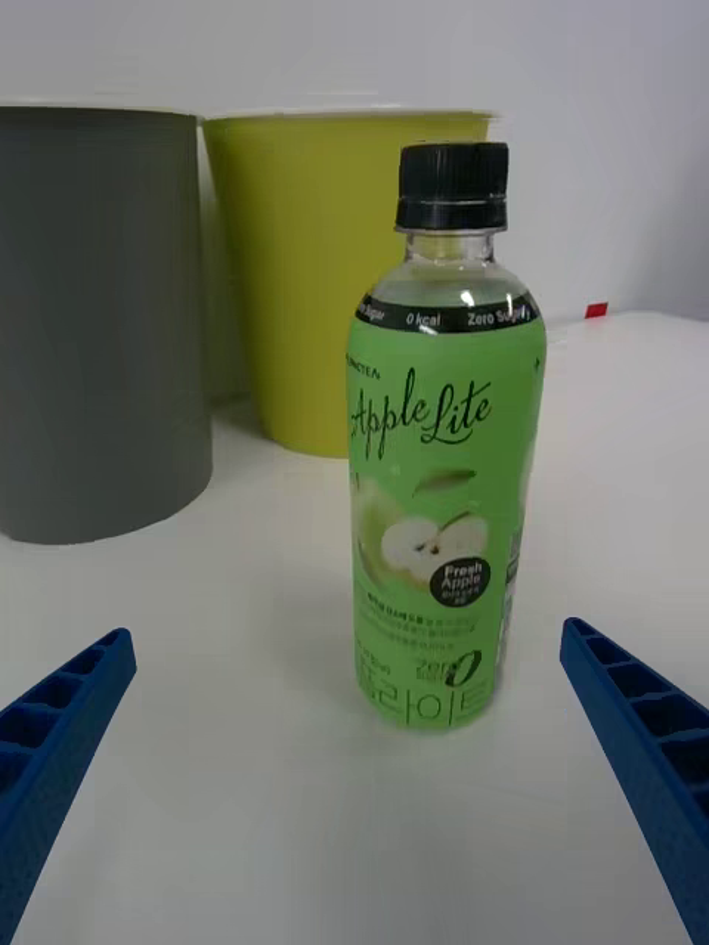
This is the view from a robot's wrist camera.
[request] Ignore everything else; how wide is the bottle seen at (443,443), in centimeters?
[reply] 5.8 cm
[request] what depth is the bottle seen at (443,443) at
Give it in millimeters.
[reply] 167 mm
